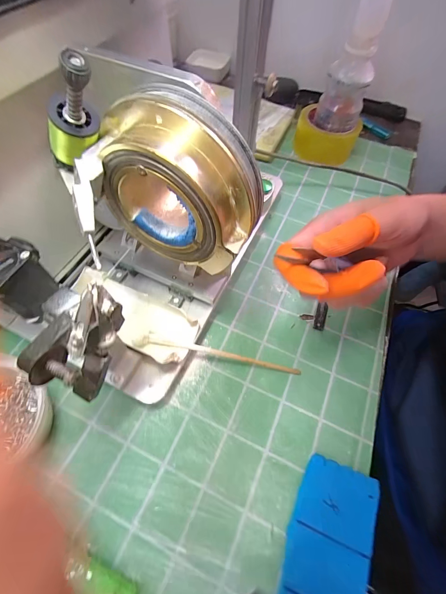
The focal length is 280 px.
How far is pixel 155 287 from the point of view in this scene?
0.306 meters

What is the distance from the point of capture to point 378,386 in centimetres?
28.4

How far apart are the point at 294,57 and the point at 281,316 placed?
36.4cm

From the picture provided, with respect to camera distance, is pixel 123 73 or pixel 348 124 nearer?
pixel 123 73

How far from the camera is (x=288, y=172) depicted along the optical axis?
1.442ft

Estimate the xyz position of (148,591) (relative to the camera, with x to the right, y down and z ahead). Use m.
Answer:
(-0.054, 0.213, 0.202)

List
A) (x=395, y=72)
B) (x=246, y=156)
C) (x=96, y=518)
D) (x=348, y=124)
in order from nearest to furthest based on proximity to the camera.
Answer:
(x=246, y=156) < (x=96, y=518) < (x=348, y=124) < (x=395, y=72)

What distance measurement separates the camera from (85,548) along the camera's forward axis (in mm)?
209

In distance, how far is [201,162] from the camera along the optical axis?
16.1 centimetres

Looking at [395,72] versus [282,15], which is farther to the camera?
[395,72]

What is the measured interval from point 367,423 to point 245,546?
5.87 inches

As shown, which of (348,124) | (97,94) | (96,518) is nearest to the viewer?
(97,94)

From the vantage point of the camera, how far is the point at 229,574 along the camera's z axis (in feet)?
0.680

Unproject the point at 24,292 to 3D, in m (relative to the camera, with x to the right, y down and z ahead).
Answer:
(-0.169, -0.004, 0.238)

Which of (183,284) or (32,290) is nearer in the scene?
(32,290)

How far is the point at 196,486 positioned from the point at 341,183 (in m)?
0.439

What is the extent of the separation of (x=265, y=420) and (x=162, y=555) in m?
0.129

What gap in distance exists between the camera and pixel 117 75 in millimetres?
172

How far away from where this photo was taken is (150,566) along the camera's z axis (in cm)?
21.0

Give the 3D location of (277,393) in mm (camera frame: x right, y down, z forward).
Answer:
(54, 96, 277)

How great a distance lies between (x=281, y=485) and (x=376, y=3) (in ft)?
1.705

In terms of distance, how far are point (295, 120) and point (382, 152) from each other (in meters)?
0.158

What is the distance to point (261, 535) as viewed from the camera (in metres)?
0.221
